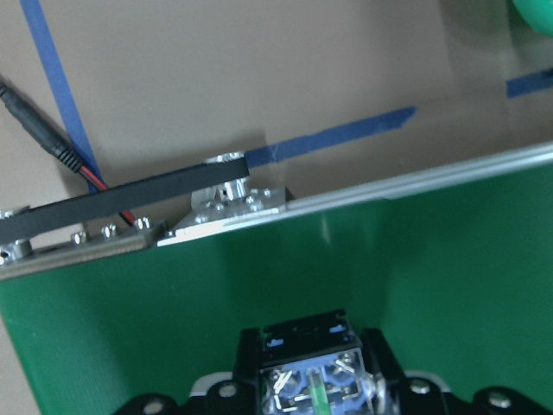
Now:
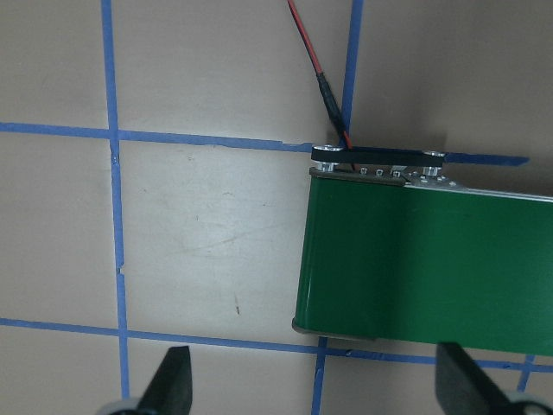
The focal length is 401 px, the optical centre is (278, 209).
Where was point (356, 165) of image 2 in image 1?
[91, 224]
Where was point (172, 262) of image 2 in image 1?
out of view
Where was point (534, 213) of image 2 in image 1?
[432, 212]
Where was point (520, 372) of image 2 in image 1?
out of view
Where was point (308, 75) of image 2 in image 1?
out of view
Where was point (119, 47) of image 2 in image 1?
out of view
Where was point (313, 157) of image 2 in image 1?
out of view
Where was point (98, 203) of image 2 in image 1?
out of view
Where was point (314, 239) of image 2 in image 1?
[40, 397]
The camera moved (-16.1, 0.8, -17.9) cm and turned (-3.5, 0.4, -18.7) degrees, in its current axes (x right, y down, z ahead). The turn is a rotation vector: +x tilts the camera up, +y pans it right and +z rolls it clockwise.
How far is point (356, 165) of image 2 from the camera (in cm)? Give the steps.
Same point in image 1: (91, 224)
Lens distortion: small
Without the rotation = (91, 224) rotated by (3.5, -0.4, 18.7) degrees = (96, 138)
Disparity in x = 96 - 356 = -260 px
Pixels from centre = 96 - 278 = -182 px
Depth = (focal length * move right - pixels from centre * move ahead) / disparity = (401 * (-16.1) - (-182) * (-17.9)) / (-260) = (-6456.1 - 3257.8) / (-260) = -9713.9 / (-260) = 37.4 cm
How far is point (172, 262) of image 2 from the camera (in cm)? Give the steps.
Same point in image 1: out of view, so can't triangulate
Depth by eye ≈ 45.7 cm
